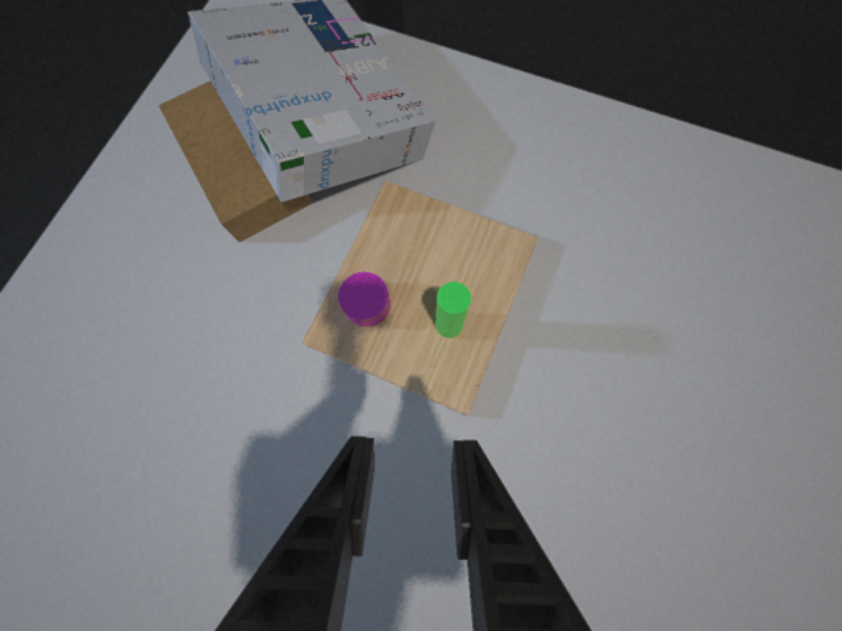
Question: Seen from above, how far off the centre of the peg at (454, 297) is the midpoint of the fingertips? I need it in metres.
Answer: 0.07

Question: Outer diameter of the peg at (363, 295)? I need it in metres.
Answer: 0.03

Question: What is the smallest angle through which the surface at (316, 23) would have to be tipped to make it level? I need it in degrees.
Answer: 18

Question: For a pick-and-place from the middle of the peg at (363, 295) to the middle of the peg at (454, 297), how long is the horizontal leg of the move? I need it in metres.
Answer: 0.05

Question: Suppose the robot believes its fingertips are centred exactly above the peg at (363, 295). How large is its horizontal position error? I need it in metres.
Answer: 0.08

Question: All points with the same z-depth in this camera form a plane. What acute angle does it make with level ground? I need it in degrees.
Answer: 16

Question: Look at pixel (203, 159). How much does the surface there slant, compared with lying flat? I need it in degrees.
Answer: 0

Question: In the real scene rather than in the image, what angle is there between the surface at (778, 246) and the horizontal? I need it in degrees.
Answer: 0

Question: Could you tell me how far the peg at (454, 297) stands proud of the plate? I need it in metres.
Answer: 0.05

